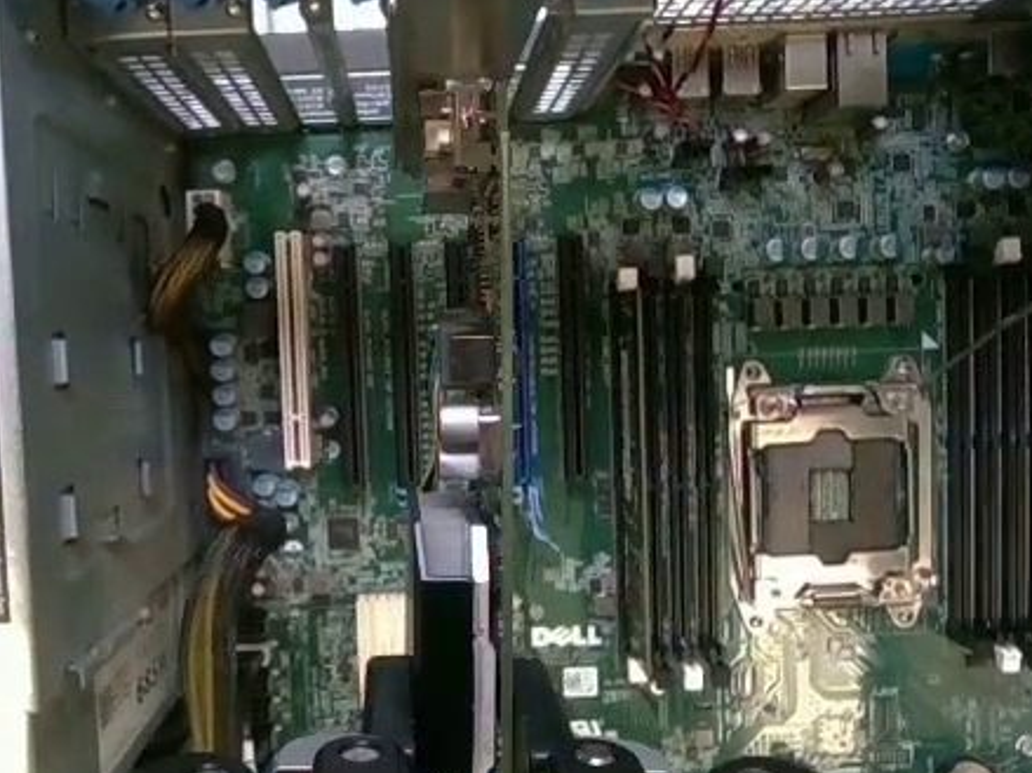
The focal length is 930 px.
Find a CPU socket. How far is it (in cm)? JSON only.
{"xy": [831, 461], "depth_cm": 34.2}
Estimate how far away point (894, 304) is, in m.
0.336
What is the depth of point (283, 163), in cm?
34.2
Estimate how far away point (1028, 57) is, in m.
0.327
